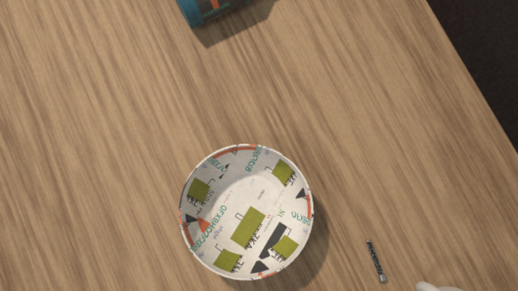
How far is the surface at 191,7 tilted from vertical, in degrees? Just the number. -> 44
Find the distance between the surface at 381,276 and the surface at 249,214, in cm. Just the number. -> 15
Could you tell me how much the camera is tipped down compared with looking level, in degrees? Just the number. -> 80
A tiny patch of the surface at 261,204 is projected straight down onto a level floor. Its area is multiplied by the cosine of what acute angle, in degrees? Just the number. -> 0
